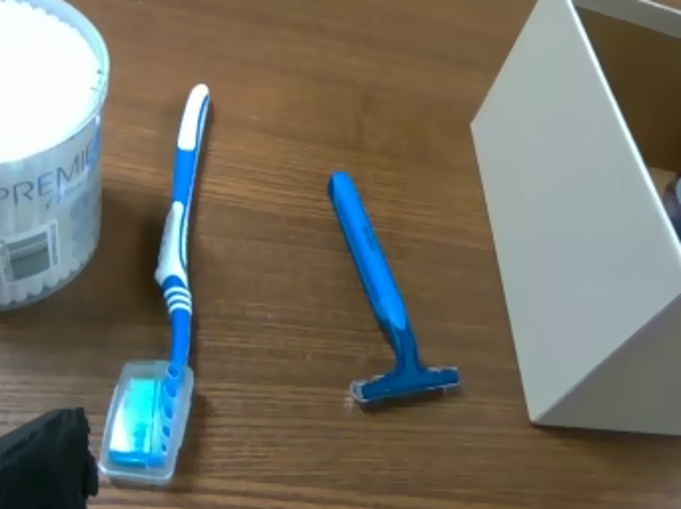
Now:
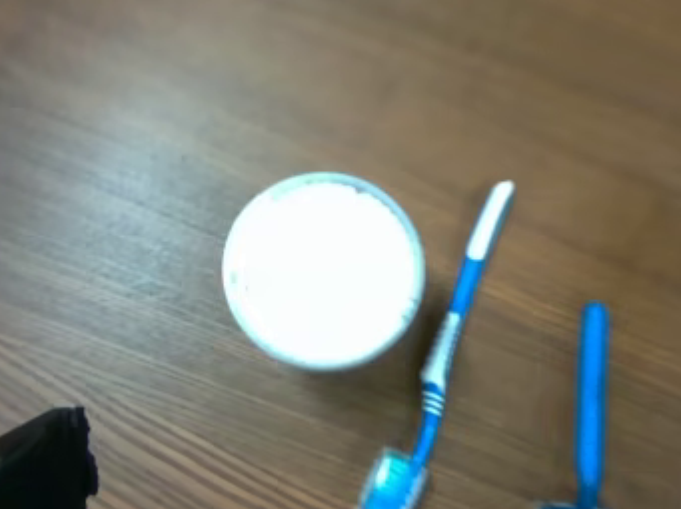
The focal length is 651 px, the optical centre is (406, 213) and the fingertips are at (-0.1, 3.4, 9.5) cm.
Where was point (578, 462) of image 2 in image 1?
[381, 317]
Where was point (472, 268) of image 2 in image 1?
[185, 157]
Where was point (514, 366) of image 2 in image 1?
[268, 253]
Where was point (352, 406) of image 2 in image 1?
[62, 344]
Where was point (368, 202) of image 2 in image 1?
[27, 10]
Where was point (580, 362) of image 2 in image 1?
[340, 217]
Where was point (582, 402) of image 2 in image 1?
[358, 252]
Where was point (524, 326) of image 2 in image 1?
[266, 214]
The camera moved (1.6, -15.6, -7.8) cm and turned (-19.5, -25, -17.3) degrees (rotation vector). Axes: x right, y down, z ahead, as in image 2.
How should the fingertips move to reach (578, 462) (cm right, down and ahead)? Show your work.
Match in image 1: (381, 317)
Lens distortion: small
Without the rotation = (381, 317) rotated by (19.5, 25, 17.3) degrees = (681, 126)
Parallax in y = 126 - 462 = -336 px
Pixels from centre = 126 - 213 = -87 px
Depth = (focal length · move down - pixels from centre · move ahead) / parallax = (651 · (-15.6) - (-87) · (-7.8)) / (-336) = (-10155.6 - 678.6) / (-336) = -10834.2 / (-336) = 32.2 cm
Right of the camera = (x - centre x) · depth / focal length = (578 - 406) · 32.2 / 651 = 8.5 cm
Down from the camera = (y - centre y) · depth / focal length = (462 - 213) · 32.2 / 651 = 12.3 cm
From the fingertips = (right, down, depth) - fingertips = (8.5, 12.3, 32.2) - (-0.1, 3.4, 9.5) = (8.6, 8.9, 22.7) cm
Between the fingers? no
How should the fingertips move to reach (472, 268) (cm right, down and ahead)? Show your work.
Match in image 1: (185, 157)
Lens distortion: small
Without the rotation = (185, 157) rotated by (19.5, 25, 17.3) degrees = (532, -100)
Parallax in y = -100 - 268 = -368 px
Pixels from centre = -100 - 213 = -313 px
Depth = (focal length · move down - pixels from centre · move ahead) / parallax = (651 · (-15.6) - (-313) · (-7.8)) / (-368) = (-10155.6 - 2441.4) / (-368) = -12597 / (-368) = 34.2 cm
Right of the camera = (x - centre x) · depth / focal length = (472 - 406) · 34.2 / 651 = 3.5 cm
Down from the camera = (y - centre y) · depth / focal length = (268 - 213) · 34.2 / 651 = 2.9 cm
From the fingertips = (right, down, depth) - fingertips = (3.5, 2.9, 34.2) - (-0.1, 3.4, 9.5) = (3.6, -0.5, 24.7) cm
Between the fingers? no
